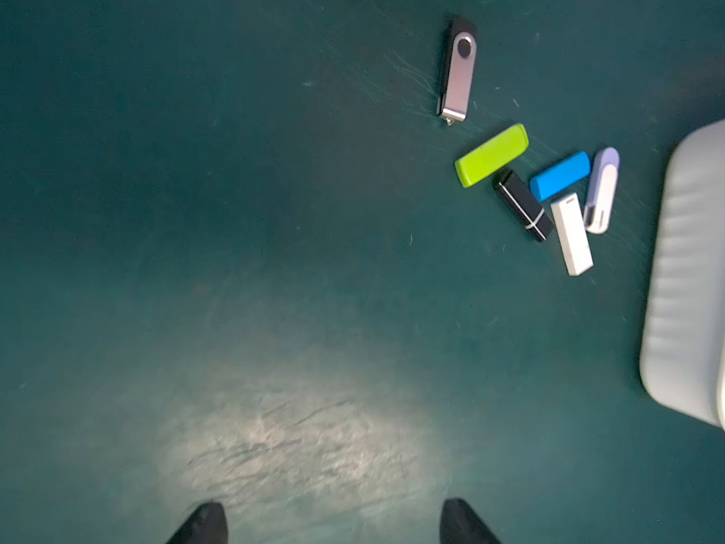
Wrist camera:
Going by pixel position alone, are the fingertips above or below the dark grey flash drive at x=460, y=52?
The fingertips appear below the dark grey flash drive at x=460, y=52 in the picture.
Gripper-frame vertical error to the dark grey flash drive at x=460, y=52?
Move 11.2 cm up.
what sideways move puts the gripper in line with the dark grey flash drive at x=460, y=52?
My estimate is 7.8 cm right.
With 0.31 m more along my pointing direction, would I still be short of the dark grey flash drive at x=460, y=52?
nope
